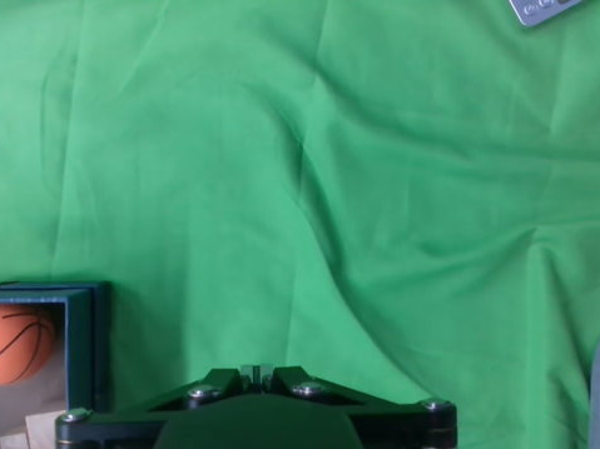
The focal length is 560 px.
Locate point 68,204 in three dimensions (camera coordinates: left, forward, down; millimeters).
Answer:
(174, 415, -15)

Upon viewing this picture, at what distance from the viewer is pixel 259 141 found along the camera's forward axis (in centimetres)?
42.4

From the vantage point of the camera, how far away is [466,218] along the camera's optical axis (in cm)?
43.3

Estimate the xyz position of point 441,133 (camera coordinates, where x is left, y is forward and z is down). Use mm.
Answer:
(-106, 432, -69)

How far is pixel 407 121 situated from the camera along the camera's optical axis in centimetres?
43.0

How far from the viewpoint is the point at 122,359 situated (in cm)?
41.8

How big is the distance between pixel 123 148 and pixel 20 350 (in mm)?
159

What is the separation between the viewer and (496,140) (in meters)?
0.434

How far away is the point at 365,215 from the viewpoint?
429 mm

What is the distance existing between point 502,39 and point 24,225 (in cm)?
38.5

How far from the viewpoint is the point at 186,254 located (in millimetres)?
421

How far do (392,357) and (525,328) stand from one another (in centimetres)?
10.1

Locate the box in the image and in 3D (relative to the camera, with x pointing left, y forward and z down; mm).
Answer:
(80,363), at (137, 349, 87)

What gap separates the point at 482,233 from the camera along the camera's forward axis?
1.423 feet

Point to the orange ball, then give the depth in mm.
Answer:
[5, 343], 345 mm

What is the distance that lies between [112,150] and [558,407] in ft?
1.255
